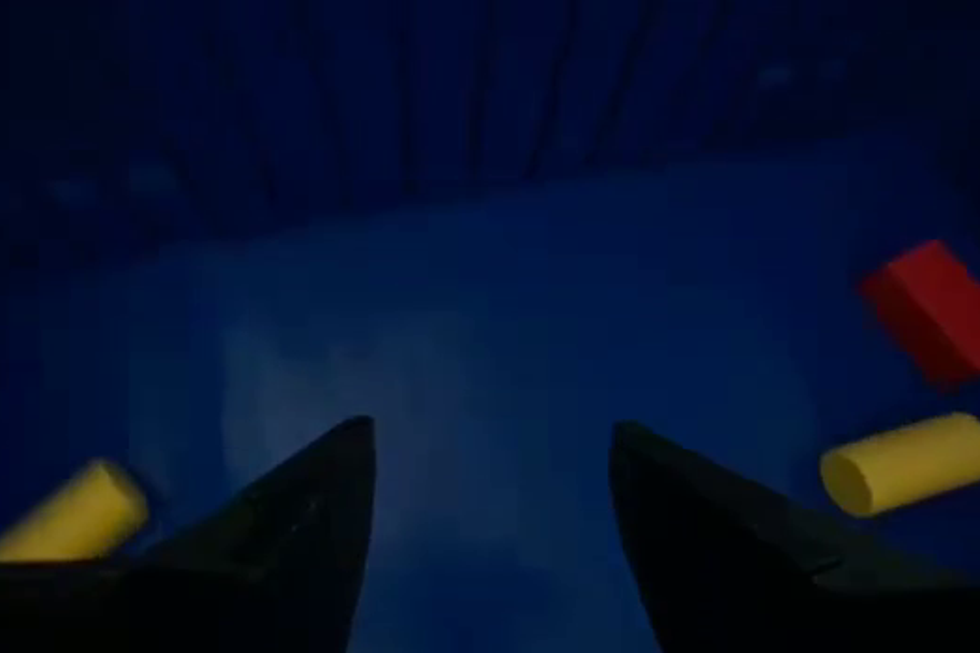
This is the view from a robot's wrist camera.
If objects were handed over in order from the top of the image to the bottom, which of the yellow plastic cylinder block near x=913, y=461 or the red plastic block near x=943, y=309 would be handed over last?

The yellow plastic cylinder block

With y measured upward from the image's bottom edge, is the y of the yellow plastic cylinder block near x=913, y=461 greater than the y of the red plastic block near x=943, y=309?

No

Which side, left or right, should the arm veer to deliberately nudge the yellow plastic cylinder block near x=913, y=461?

Right

A person stands in front of the camera, facing it. Which of their hands, left or right, is farther from the yellow plastic cylinder block near x=913, y=461?

Right

